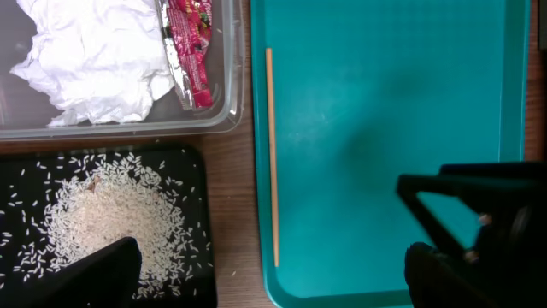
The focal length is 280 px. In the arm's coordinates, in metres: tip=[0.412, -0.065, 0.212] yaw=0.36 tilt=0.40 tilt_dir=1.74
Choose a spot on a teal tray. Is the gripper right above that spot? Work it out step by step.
Teal tray: pixel (399, 71)
Spot straight below the gripper: (258, 174)
Error right in the image ≈ 0.157 m
Error up in the image ≈ 0.116 m
Image right, in the arm's axes = (cos(yaw), sin(yaw)) = (cos(0.36), sin(0.36)) = (0.936, 0.352)
Image up, in the arm's axes = (-sin(yaw), cos(yaw)) = (-0.352, 0.936)
Move = error right · image right + error up · image up = 0.157 · (0.936, 0.352) + 0.116 · (-0.352, 0.936) = (0.106, 0.164) m
New position = tip + move = (0.412, -0.065) + (0.106, 0.164) = (0.518, 0.099) m
Length of the move = √(0.106² + 0.164²) = 0.195 m
Lined up (within 0.02 m)? 0.195 ≥ 0.02, so no
